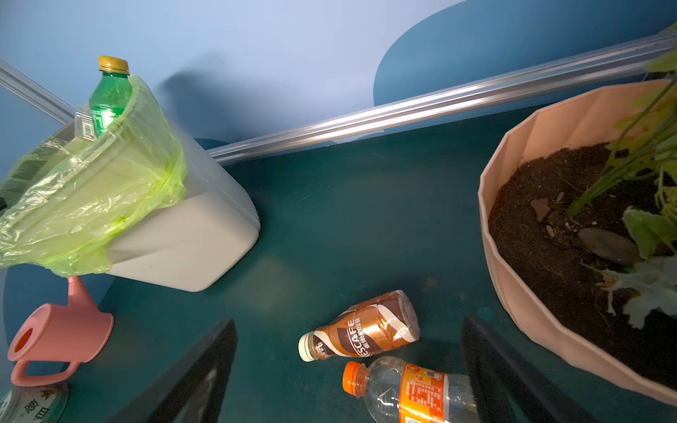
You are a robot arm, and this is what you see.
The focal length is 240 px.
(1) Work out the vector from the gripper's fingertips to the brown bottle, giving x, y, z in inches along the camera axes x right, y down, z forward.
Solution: 1.0, 3.9, 7.4
